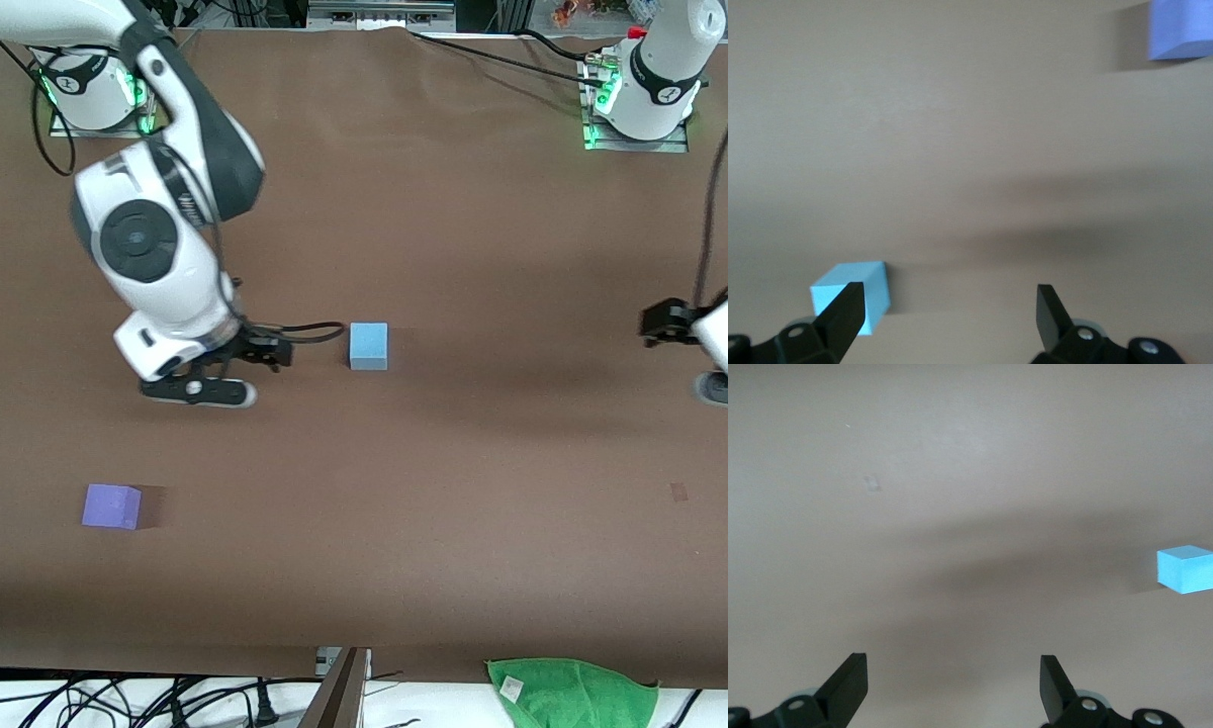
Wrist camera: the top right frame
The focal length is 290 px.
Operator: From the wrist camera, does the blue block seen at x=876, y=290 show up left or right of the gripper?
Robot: Left
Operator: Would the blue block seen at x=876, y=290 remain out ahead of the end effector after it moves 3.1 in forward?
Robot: Yes
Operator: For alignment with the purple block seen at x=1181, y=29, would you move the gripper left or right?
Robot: Right
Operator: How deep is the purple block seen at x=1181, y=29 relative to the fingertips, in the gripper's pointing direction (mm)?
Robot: 115 mm
